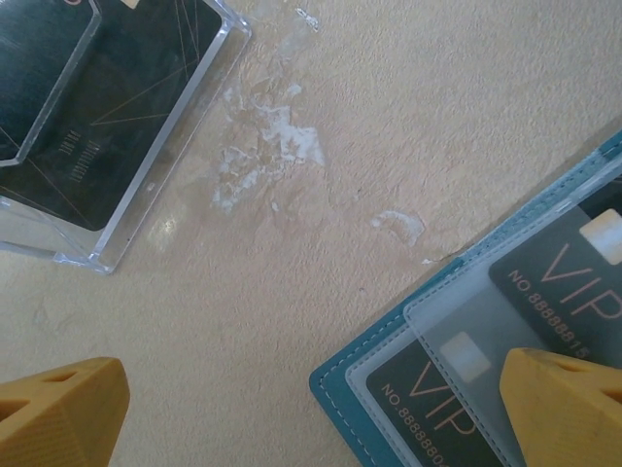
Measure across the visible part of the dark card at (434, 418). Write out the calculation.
Real size ≈ 1.8 cm
Opposite edges: (404, 439), (459, 402)
Size in the image = √((459 - 404)² + (439 - 402)²) = 66 px
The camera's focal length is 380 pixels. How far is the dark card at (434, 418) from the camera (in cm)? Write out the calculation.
Depth = focal length × real size / size in the image = 380 × 1.8 / 66 = 10.4 cm
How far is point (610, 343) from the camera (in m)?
0.088
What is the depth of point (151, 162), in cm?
13.5
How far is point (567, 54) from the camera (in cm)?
10.4
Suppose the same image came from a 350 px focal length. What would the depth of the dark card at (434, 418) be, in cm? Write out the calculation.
Depth = focal length × real size / size in the image = 350 × 1.8 / 66 = 9.5 cm
